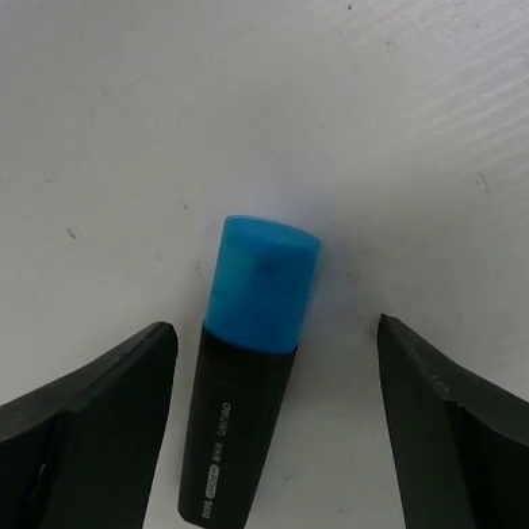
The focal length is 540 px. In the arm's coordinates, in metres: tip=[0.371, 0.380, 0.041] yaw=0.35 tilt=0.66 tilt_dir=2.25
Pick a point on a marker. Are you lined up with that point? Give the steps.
Marker: pixel (267, 259)
Going straight down, the gripper lands at: (276, 331)
Error right in the image ≈ 0.001 m
Error up in the image ≈ 0.023 m
Image right, in the arm's axes = (cos(yaw), sin(yaw)) = (cos(0.35), sin(0.35)) = (0.939, 0.343)
Image up, in the arm's axes = (-sin(yaw), cos(yaw)) = (-0.343, 0.939)
Move = error right × image right + error up × image up = 0.001 × (0.939, 0.343) + 0.023 × (-0.343, 0.939) = (-0.007, 0.022) m
New position = tip + move = (0.371, 0.380) + (-0.007, 0.022) = (0.364, 0.402) m
Distance to move = √((-0.007)² + 0.022²) = 0.023 m
Lined up (within 0.02 m)? 0.023 ≥ 0.02, so no
